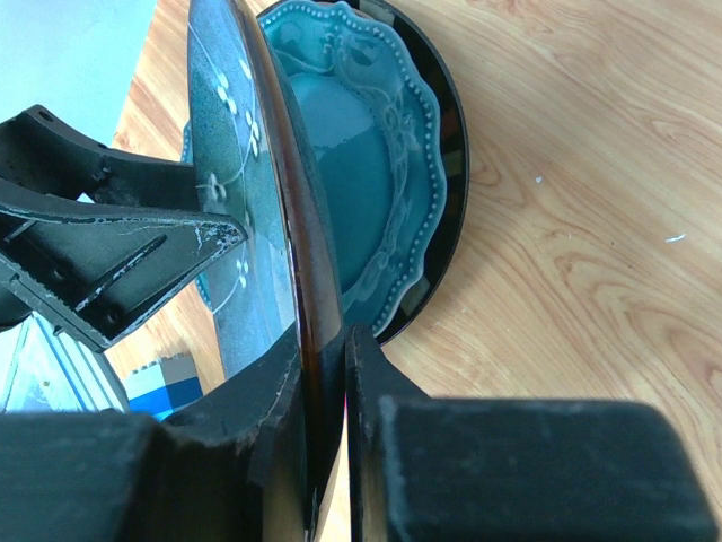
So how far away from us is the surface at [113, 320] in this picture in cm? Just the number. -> 21.9
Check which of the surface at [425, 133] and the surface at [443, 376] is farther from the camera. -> surface at [443, 376]
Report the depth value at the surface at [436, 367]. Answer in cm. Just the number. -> 28.0
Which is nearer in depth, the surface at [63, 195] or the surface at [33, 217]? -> surface at [33, 217]
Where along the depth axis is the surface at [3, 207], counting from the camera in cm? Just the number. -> 18.0
